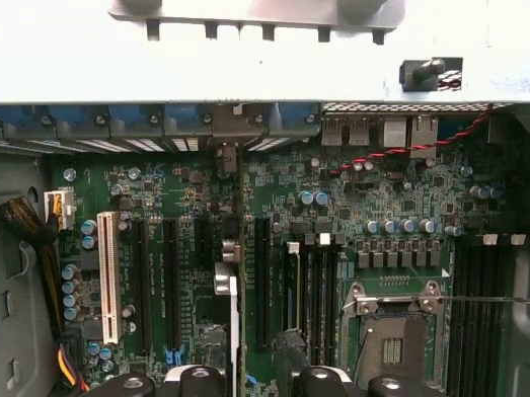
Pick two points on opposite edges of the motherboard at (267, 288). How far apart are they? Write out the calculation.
Physical size ≈ 27.2 cm
Edges: (64, 316), (453, 264)
Size in pixels = √((453 - 64)² + (316 - 264)²) = 392 px
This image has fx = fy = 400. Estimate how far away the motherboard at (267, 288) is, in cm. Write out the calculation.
Distance from the camera = focal length · physical size / size in pixels = 400 · 27.2 / 392 = 27.8 cm
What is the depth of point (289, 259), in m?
0.26
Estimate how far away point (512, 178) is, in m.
0.28
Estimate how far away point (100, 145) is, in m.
0.20
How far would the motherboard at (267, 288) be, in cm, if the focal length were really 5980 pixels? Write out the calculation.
Distance from the camera = focal length · physical size / size in pixels = 5980 · 27.2 / 392 = 414.9 cm
